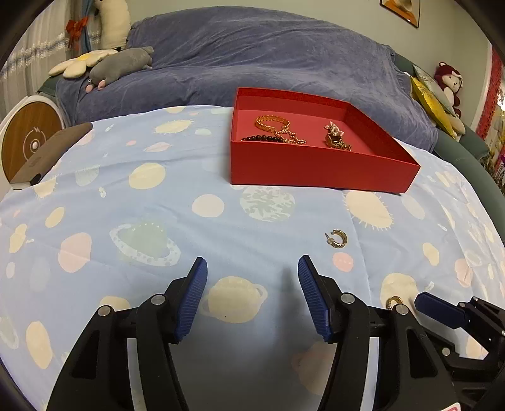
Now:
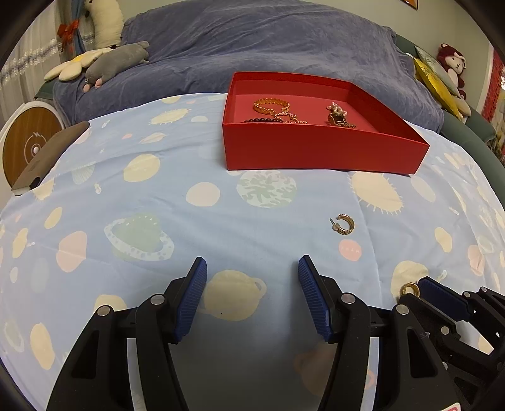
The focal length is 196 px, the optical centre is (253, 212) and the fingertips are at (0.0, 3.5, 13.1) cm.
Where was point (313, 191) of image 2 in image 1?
[310, 207]
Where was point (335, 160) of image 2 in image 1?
[331, 179]
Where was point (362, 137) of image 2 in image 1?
[357, 158]
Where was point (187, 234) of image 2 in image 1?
[193, 242]
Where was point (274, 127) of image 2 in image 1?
[277, 147]
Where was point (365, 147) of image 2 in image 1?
[359, 168]
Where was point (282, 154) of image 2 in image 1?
[283, 172]
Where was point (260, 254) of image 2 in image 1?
[261, 263]
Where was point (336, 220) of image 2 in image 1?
[330, 235]
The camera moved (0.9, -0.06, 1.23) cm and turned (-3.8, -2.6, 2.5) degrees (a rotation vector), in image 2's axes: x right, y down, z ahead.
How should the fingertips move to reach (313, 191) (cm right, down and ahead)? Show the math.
Match in image 1: (310, 207)
Lens distortion: small
Without the rotation = (310, 207) rotated by (3.8, 2.6, -2.5) degrees = (319, 191)
Disparity in x = 319 − 313 = 6 px, too small to triangulate
Depth ≈ 17.0 cm
Right of the camera ≈ 5.4 cm
Down from the camera ≈ -1.9 cm
From the fingertips = (right, down, depth) − fingertips = (5.4, -1.9, 17.0) − (0.0, 3.5, 13.1) = (5.4, -5.4, 3.9) cm
Is that point where the fingertips would close? no
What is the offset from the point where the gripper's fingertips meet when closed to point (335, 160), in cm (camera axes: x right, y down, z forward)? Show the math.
Match in image 1: (331, 179)
Lens distortion: small
Without the rotation = (331, 179) rotated by (3.8, 2.6, -2.5) degrees = (341, 161)
Disparity in x = 341 − 335 = 6 px, too small to triangulate
Depth ≈ 17.9 cm
Right of the camera ≈ 8.2 cm
Down from the camera ≈ -5.2 cm
From the fingertips = (right, down, depth) − fingertips = (8.2, -5.2, 17.9) − (0.0, 3.5, 13.1) = (8.2, -8.7, 4.8) cm
Is that point where the fingertips would close? no
